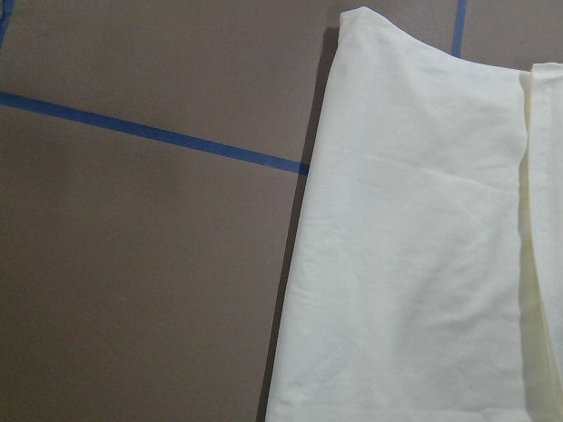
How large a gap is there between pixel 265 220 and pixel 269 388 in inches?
5.49

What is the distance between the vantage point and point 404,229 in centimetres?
38.3

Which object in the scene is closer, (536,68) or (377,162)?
(377,162)

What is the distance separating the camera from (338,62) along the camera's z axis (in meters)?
0.386

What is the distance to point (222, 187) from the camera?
35.7cm

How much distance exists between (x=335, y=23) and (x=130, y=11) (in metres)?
0.183

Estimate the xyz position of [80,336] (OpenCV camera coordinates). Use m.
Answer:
(-0.154, 0.096, 0.323)

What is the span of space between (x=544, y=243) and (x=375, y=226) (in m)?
0.176

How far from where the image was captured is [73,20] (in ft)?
1.140

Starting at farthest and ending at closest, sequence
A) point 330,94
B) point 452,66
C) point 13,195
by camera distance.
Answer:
point 452,66 > point 330,94 > point 13,195

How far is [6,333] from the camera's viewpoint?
313 millimetres

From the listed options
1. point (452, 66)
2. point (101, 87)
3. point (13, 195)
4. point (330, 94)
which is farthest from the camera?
point (452, 66)

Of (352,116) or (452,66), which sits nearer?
(352,116)

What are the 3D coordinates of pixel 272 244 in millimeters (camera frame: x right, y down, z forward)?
(-7, 29, 361)

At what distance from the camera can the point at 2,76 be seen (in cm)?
33.2

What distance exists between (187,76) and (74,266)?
18.0 centimetres

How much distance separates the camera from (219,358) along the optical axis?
1.120 feet

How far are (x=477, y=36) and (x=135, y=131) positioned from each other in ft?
1.141

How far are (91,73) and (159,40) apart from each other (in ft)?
0.206

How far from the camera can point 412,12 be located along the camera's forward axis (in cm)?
41.9

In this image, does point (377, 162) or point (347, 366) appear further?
point (377, 162)

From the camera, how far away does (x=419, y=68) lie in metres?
0.407

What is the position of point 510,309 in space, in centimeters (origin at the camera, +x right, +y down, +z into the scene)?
(21.7, 9.4, 39.7)
